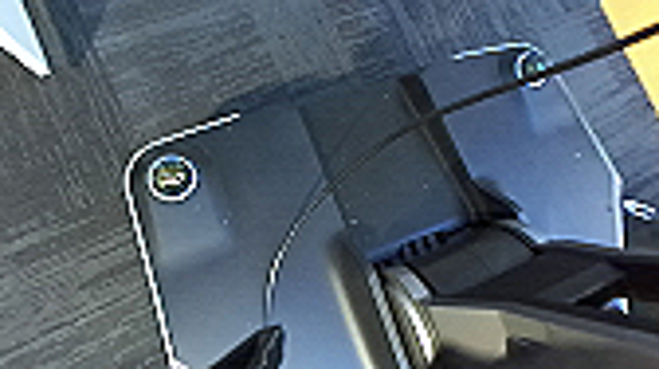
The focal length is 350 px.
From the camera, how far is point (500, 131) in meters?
0.503

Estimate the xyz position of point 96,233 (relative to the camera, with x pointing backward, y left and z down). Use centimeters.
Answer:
(-62.6, 40.9, 7.0)

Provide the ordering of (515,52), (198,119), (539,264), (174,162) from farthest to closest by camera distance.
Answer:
(198,119), (515,52), (174,162), (539,264)

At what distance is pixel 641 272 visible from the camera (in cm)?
26.5

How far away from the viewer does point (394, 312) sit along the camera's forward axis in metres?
0.369

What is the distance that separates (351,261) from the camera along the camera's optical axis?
408 millimetres

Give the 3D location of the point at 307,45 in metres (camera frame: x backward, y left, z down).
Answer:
(-0.763, 0.037, -0.324)

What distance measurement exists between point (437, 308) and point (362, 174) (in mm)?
225

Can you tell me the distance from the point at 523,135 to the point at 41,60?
0.769 metres

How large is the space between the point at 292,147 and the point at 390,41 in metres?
0.502

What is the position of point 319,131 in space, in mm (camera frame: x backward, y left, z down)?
(-503, 7, -90)

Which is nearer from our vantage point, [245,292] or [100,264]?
[245,292]

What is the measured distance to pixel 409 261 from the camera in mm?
384

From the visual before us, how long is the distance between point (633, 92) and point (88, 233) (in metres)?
1.340

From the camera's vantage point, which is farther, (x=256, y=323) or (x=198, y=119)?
(x=198, y=119)

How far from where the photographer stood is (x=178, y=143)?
425 millimetres

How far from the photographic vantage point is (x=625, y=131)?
0.917m

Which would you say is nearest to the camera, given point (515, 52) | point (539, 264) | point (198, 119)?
point (539, 264)

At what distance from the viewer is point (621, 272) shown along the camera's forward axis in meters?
0.274

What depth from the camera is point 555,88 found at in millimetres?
541

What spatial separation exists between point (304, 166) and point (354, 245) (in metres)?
0.117

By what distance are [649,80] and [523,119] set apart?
755 mm

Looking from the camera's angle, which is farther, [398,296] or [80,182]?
[80,182]
